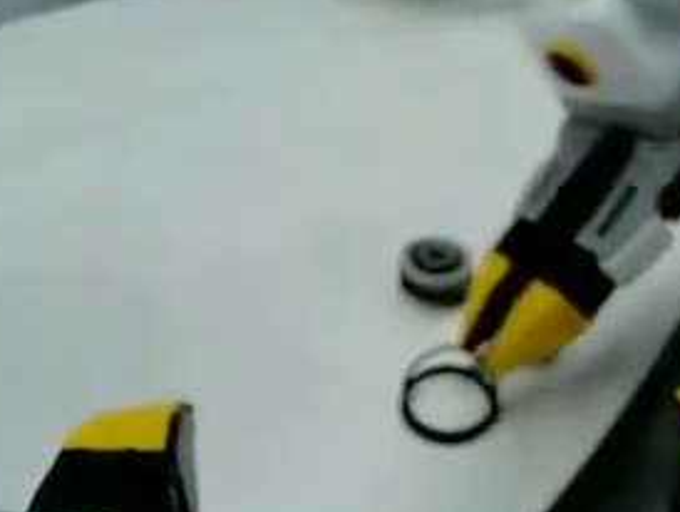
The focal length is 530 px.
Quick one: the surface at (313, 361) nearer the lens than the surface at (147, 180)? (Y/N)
Y
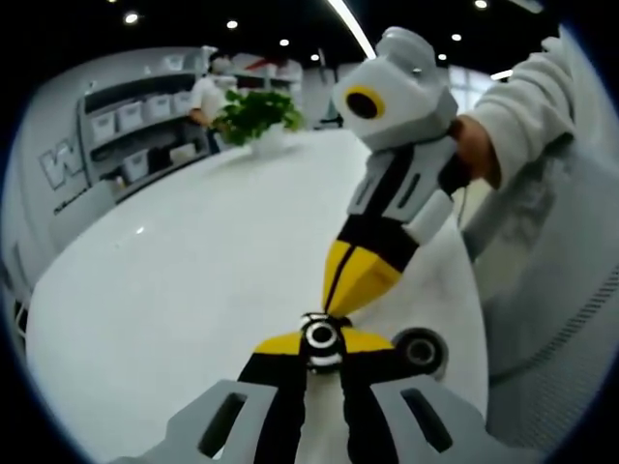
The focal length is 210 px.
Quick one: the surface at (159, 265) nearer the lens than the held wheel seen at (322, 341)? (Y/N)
N
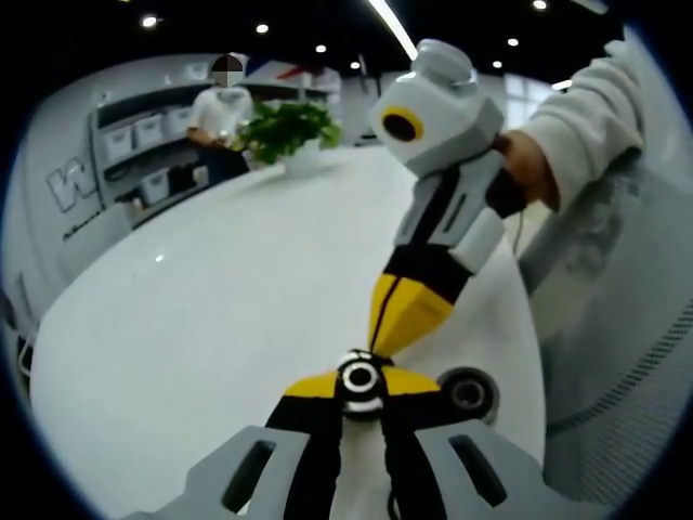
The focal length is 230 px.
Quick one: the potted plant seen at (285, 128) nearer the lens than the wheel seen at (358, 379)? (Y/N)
N
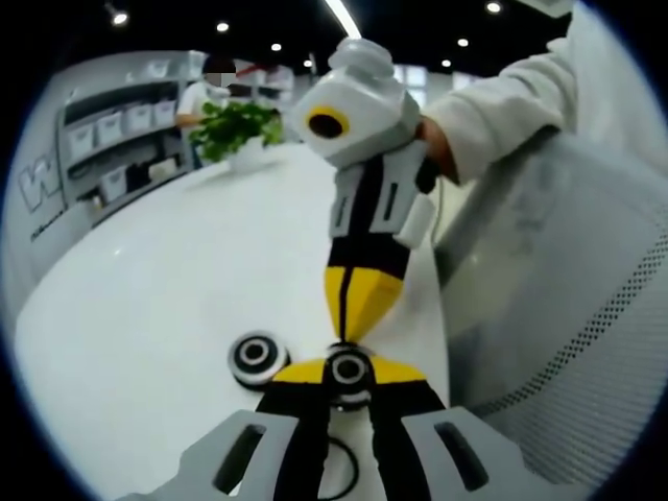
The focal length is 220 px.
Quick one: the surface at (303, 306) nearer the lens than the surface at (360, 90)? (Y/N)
N
